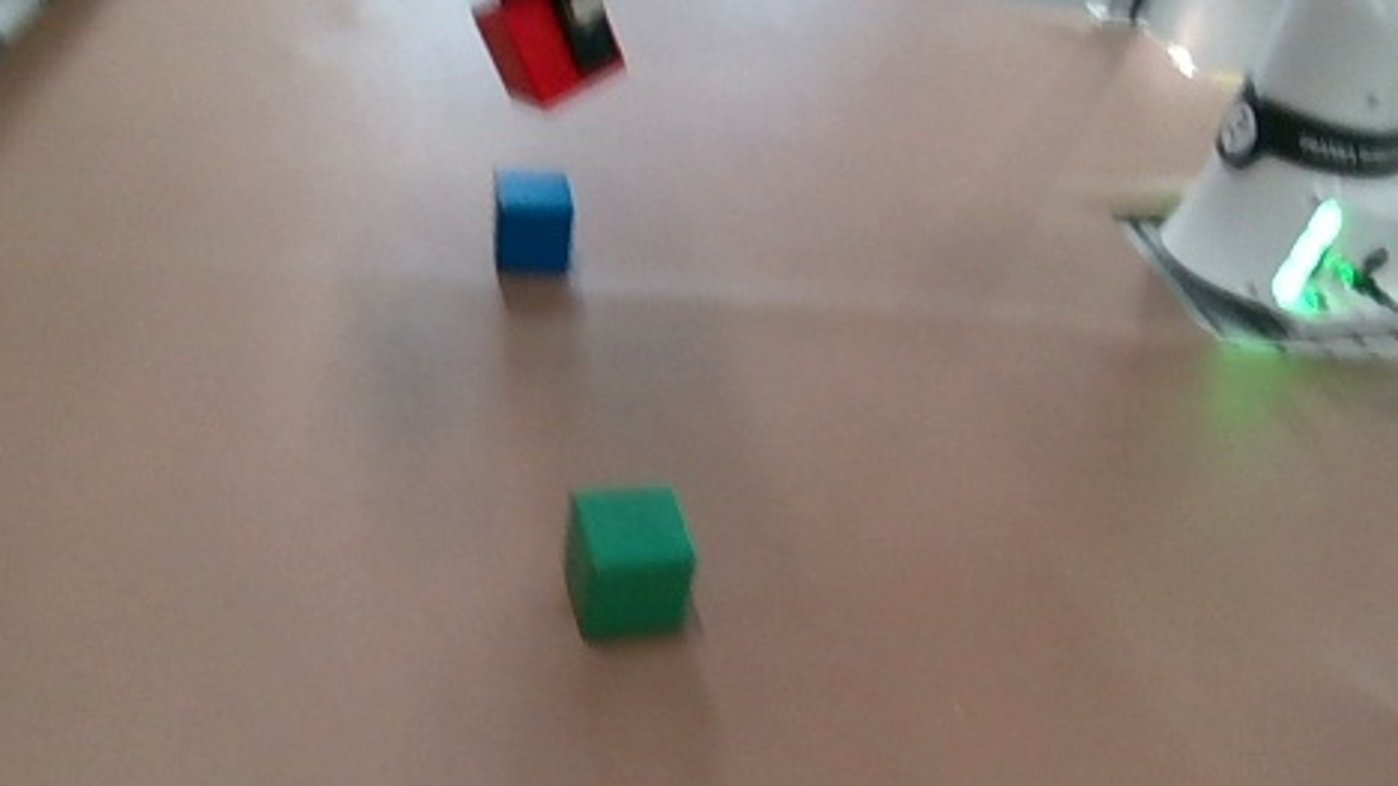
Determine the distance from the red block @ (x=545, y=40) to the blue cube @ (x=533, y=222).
Roughly 21.3 centimeters
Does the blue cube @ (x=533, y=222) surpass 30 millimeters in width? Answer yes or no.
Yes
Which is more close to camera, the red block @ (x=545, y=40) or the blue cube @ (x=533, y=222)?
The red block
